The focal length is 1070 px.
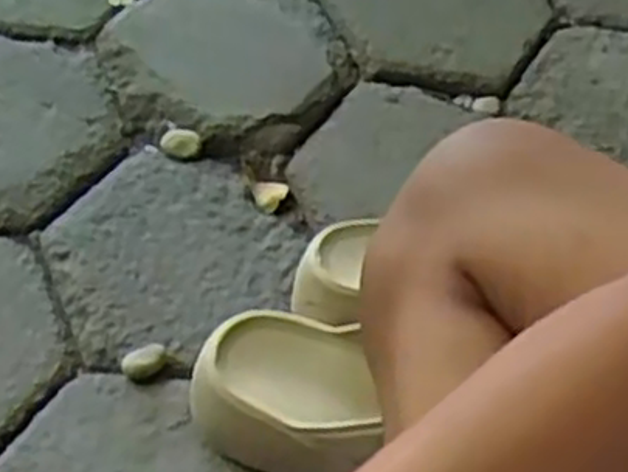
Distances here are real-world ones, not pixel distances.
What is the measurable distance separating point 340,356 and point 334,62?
31.3 cm

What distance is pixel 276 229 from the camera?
31.97 inches

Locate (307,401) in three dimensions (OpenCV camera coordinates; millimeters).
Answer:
(-4, 100, 652)

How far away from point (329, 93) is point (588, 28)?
10.08 inches

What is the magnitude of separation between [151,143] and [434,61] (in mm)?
256

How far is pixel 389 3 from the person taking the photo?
3.074ft

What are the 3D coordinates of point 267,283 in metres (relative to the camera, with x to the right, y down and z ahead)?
(-0.034, 0.034, 0.779)

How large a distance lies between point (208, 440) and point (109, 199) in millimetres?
224

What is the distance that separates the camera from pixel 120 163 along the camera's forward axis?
83.8cm

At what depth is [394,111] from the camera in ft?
2.858

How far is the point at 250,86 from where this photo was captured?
0.870 m

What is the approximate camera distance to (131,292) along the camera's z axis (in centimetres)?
75.8

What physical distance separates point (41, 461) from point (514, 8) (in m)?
0.575

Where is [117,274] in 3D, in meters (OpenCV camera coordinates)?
(-0.142, 0.027, 0.766)

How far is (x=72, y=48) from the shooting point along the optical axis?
89.8 centimetres

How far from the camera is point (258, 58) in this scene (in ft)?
2.907

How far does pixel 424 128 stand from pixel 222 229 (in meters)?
0.186

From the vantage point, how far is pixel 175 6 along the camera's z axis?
0.930 metres
